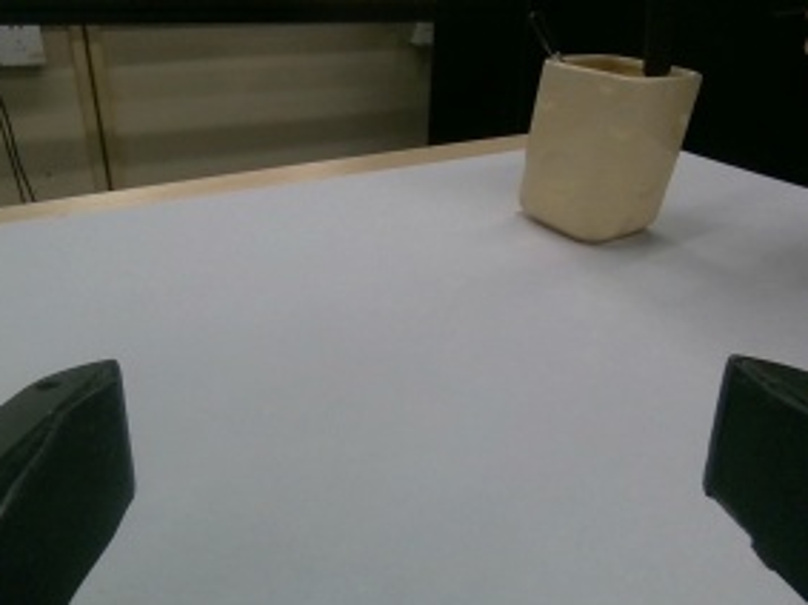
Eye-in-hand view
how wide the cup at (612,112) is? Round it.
Probably around 10 cm.
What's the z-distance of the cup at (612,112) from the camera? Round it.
38 cm or so.
